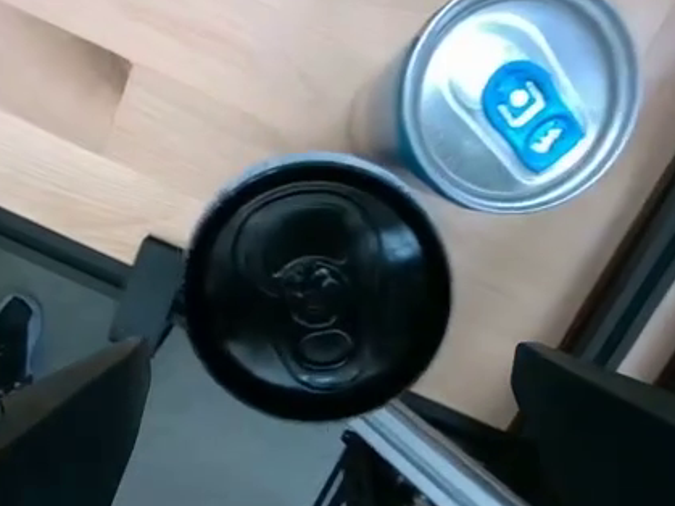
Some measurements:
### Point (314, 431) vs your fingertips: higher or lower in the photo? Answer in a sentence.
In the photo, point (314, 431) appears lower than the fingertips.

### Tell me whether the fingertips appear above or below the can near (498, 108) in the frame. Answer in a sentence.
The fingertips appear below the can near (498, 108) in the frame.

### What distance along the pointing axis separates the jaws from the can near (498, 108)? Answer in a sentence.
The forward distance from the fingertips along the gripper's pointing direction to the can near (498, 108) is 25 millimetres.

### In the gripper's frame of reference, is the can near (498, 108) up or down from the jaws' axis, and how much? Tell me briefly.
The gripper should go 48 millimetres up.

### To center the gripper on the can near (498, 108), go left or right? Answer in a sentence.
For alignment with the can near (498, 108), the direction of travel is right.

